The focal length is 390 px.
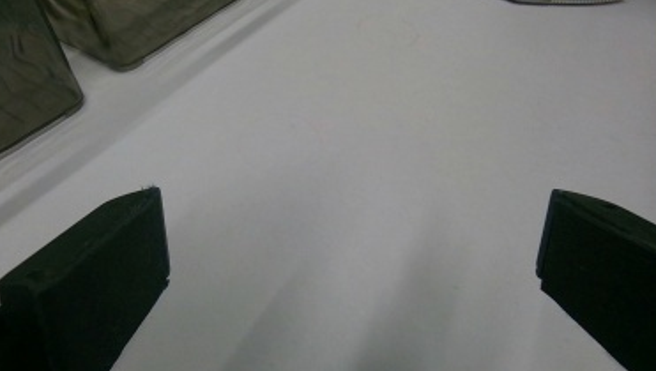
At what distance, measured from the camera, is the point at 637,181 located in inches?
7.43

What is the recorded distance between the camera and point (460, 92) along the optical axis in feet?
0.71

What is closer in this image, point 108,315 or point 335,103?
point 108,315

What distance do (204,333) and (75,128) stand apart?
118 millimetres

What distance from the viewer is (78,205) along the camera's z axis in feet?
0.50

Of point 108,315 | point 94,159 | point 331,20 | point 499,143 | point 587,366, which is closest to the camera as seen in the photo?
point 108,315

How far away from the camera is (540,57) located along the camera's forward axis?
246 millimetres

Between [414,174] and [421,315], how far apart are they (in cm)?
6.5

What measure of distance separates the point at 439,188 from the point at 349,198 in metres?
0.04

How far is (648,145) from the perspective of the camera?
205 millimetres

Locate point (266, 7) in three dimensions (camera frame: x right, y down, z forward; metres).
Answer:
(-0.041, -0.119, 0.252)

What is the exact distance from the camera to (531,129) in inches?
8.04

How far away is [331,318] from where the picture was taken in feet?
0.45

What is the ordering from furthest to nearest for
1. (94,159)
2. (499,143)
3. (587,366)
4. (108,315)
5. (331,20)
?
(331,20)
(499,143)
(94,159)
(587,366)
(108,315)

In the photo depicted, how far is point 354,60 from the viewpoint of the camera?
0.23 meters

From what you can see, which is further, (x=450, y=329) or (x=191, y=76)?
(x=191, y=76)

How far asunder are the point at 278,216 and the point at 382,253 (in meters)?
0.04

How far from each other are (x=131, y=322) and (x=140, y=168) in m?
0.11

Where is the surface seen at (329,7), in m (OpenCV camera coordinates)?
(0.001, -0.121, 0.259)

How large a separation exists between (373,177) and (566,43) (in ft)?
0.61

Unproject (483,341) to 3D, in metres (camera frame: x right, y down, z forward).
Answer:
(0.054, 0.055, 0.137)

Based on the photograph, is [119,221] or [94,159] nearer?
[119,221]

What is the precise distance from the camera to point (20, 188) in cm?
15.4
